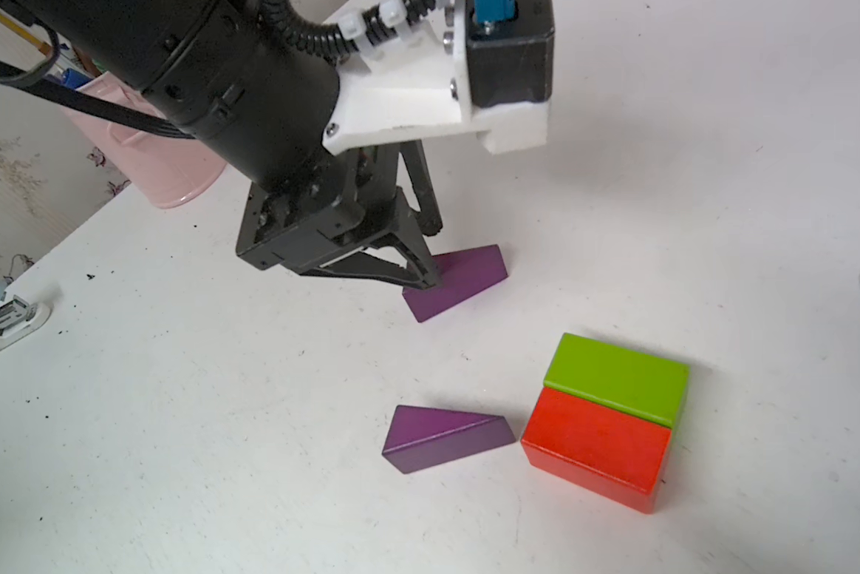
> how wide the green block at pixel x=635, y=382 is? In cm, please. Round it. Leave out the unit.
3
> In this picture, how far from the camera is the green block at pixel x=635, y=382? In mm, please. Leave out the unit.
227
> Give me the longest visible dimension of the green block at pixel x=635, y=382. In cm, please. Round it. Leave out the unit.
6
